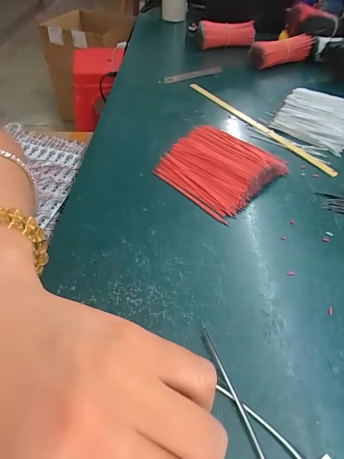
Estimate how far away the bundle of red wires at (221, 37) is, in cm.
53.4
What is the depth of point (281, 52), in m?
0.470
